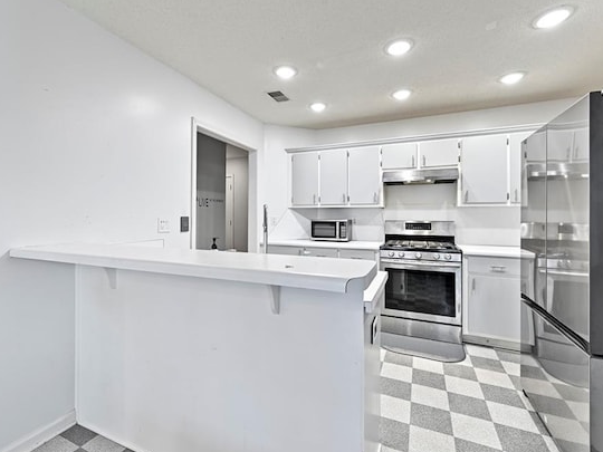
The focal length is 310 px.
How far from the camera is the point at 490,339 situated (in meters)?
3.06

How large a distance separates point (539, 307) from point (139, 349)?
7.55ft

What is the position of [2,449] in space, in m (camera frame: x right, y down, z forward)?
(-1.51, 1.12, 1.52)

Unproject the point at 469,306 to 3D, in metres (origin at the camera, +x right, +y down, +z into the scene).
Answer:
(1.62, 0.78, 3.11)

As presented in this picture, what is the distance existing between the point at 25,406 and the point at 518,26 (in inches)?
144

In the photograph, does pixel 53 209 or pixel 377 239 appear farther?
pixel 377 239

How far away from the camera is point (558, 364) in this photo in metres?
1.71

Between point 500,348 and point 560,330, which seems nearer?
point 560,330

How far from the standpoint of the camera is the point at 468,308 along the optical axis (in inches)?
123

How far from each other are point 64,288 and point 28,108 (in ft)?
3.31

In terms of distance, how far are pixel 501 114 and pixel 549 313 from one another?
260cm

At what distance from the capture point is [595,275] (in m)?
1.39

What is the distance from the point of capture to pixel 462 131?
3.59 m

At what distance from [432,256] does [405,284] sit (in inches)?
15.5

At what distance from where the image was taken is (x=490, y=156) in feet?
10.9

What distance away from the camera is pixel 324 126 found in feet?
14.1

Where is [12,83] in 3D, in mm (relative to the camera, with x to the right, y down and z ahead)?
(-1463, -723, 1517)

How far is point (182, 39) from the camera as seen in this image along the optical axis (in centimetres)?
211

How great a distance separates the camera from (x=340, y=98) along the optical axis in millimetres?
3261

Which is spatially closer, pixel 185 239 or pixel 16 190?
pixel 16 190

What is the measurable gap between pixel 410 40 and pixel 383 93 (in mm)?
937

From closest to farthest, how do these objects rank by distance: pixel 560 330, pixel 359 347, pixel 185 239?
1. pixel 359 347
2. pixel 560 330
3. pixel 185 239

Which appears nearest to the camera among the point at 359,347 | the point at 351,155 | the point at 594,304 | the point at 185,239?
the point at 359,347
